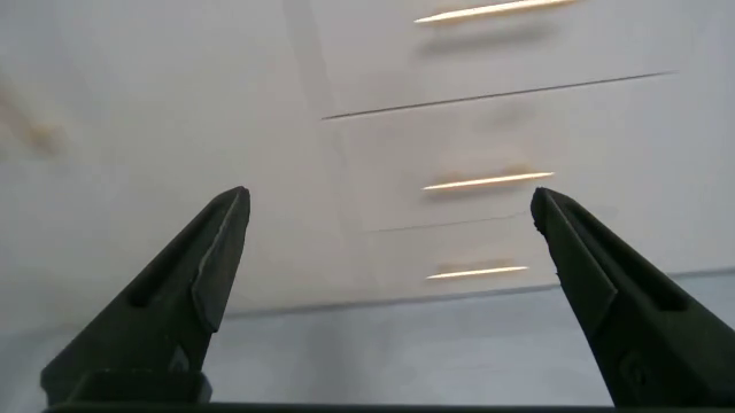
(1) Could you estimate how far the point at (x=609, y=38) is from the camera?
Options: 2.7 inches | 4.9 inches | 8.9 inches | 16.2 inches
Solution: 16.2 inches
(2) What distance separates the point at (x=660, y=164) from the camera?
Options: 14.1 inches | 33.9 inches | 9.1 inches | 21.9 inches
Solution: 21.9 inches
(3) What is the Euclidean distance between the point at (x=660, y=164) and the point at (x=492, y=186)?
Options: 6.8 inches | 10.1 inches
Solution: 10.1 inches
